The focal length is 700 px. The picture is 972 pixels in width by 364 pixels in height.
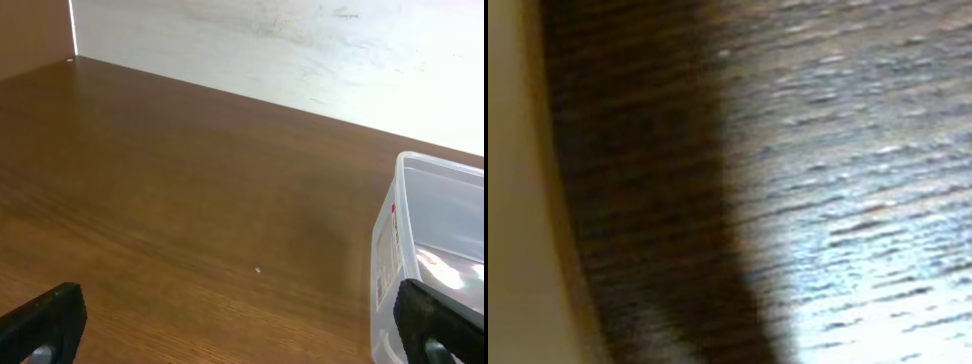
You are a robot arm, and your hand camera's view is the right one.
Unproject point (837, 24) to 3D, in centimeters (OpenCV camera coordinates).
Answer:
(1.0, -1.5, 7.3)

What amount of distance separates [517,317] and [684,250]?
2.4 centimetres

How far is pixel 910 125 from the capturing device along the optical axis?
0.079m

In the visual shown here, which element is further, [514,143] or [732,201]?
[732,201]

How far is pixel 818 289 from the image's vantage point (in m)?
0.085

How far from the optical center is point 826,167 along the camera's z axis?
0.079 m

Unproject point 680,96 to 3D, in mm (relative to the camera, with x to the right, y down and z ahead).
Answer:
(-5, -9, 73)

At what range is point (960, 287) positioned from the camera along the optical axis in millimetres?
88

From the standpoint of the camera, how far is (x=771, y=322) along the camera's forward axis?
0.086 meters

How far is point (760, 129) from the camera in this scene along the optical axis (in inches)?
3.00

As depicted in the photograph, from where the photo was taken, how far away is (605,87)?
7.1 centimetres

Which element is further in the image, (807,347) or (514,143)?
(807,347)

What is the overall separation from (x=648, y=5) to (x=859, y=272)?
0.039 m

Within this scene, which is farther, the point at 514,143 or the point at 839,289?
the point at 839,289

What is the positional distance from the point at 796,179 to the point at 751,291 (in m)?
0.015

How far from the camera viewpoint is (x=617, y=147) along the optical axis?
7.4cm

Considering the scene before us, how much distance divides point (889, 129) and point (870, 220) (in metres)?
0.011

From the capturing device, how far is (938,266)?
0.283ft

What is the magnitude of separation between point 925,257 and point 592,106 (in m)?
0.042

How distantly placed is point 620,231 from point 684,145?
0.040 ft

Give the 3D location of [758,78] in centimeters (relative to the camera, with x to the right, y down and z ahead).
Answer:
(0.2, -1.0, 7.4)
